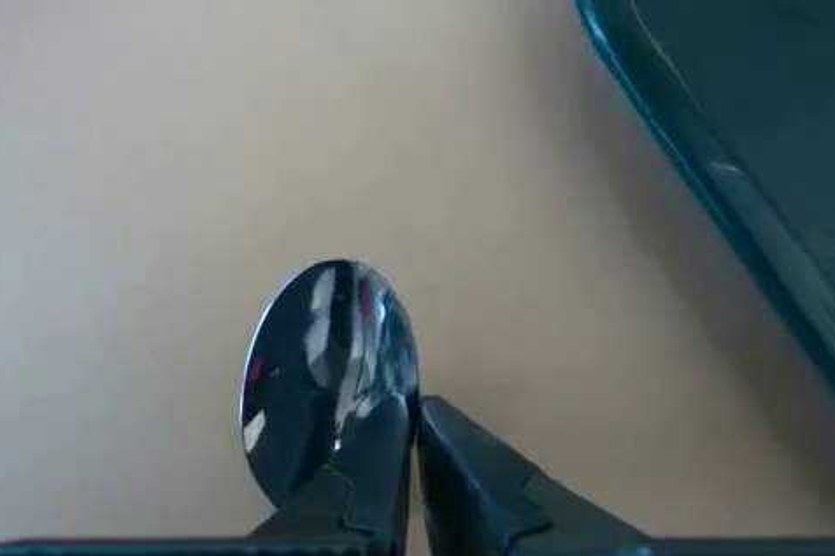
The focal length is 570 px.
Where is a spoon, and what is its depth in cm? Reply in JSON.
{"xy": [330, 358], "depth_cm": 10.7}
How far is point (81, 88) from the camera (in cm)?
13.5
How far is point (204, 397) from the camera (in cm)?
12.2
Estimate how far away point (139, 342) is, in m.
0.125
